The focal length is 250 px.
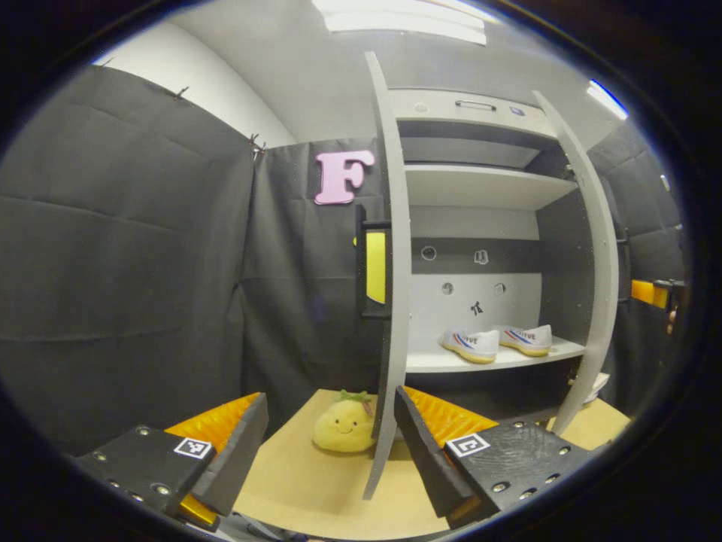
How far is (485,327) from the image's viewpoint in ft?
2.206

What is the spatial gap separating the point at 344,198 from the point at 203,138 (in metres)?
0.723

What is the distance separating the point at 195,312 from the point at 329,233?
26.35 inches

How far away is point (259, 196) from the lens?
1072mm

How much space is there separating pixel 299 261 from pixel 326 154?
2.120 ft

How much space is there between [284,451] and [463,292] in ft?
2.616

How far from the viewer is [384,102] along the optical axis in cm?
20.3

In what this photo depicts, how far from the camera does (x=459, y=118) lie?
0.414 metres

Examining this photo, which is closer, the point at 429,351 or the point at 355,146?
the point at 429,351

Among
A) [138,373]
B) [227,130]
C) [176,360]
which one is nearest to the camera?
[138,373]

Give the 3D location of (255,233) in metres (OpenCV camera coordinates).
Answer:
(-0.490, -0.202, 1.037)

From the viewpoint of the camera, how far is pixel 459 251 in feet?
2.272

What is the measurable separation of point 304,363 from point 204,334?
468 mm

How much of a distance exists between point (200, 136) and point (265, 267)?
2.459ft

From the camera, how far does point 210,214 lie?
809 mm

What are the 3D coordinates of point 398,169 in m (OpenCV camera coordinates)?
(0.037, -0.102, 0.196)

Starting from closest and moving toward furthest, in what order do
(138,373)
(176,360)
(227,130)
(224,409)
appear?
1. (224,409)
2. (138,373)
3. (176,360)
4. (227,130)

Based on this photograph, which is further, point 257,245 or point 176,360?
point 257,245

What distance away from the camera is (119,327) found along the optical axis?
39.8 centimetres

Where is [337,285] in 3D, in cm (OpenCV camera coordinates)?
(-9.8, 7.0, 100.2)

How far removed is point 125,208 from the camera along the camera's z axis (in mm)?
426

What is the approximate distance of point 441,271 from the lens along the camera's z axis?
703 mm

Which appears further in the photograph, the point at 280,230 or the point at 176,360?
the point at 280,230
